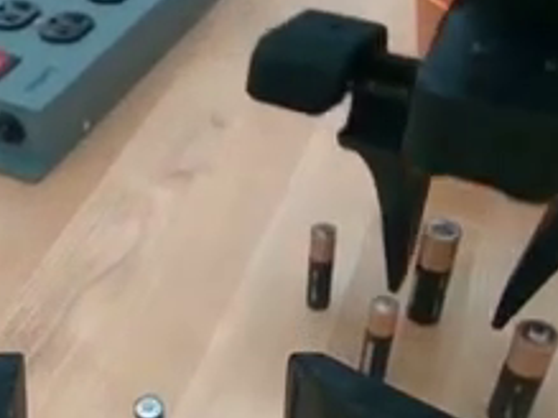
So which is further, the spot at pixel (549, 77) or the spot at pixel (289, 131)? Answer: The spot at pixel (289, 131)
Which is farther from the spot the photo was taken from, the spot at pixel (335, 49) or the spot at pixel (449, 172)? Answer: The spot at pixel (335, 49)
Ranking the spot at pixel (551, 317) and the spot at pixel (342, 388) by distance from the camera, which comes out farther? Answer: The spot at pixel (551, 317)
What is the distance between the camera and the spot at pixel (513, 6) in millimeters? Answer: About 282 millimetres
